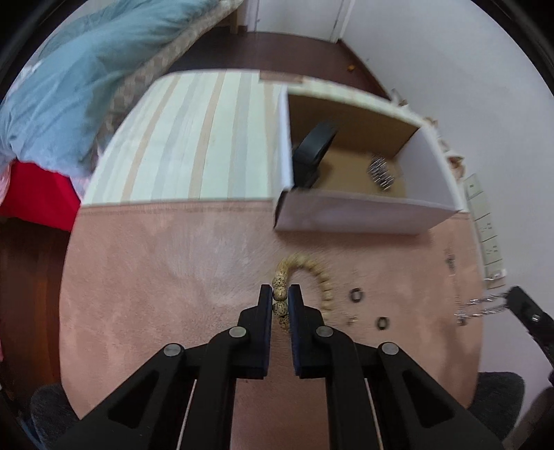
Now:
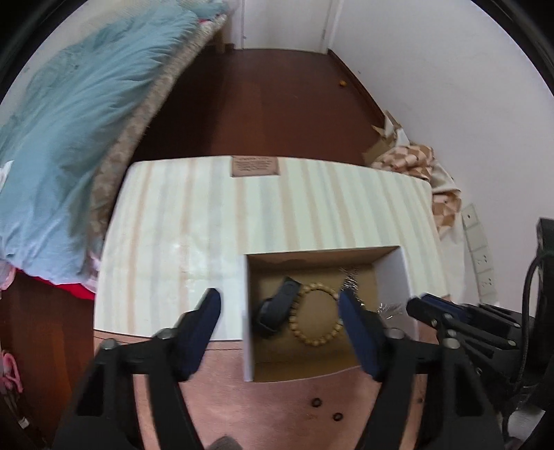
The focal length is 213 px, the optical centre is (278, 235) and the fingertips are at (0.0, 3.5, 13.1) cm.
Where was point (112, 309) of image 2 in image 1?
[109, 179]
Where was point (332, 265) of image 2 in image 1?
[359, 146]
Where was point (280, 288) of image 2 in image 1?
[316, 127]
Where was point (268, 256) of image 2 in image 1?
[306, 101]
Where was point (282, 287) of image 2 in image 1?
[317, 126]
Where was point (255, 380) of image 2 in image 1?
[296, 187]
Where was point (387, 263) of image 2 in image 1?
[410, 149]
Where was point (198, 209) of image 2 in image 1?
[227, 96]
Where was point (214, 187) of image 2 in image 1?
[243, 84]
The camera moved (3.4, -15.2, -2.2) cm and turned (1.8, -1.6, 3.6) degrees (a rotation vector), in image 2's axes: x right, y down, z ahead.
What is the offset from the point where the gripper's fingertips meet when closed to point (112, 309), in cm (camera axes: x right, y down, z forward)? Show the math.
Match in image 1: (109, 179)
Lens distortion: too large to triangulate
Depth by eye ≈ 21.6 cm
Right of the camera ≈ -23.3 cm
Down from the camera ≈ 10.4 cm
Offset = (right, down, depth) - fingertips = (-23.3, 10.4, 21.6) - (0.0, 3.5, 13.1) = (-23.3, 6.9, 8.5) cm
Between the fingers? no
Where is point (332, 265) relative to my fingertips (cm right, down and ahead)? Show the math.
Match in image 1: (359, 146)
Lens distortion: too large to triangulate
Depth by eye ≈ 25.7 cm
Right of the camera ≈ 6.8 cm
Down from the camera ≈ 3.8 cm
Offset = (right, down, depth) - fingertips = (6.8, 3.8, 25.7) - (0.0, 3.5, 13.1) = (6.8, 0.3, 12.6) cm
Between the fingers? no
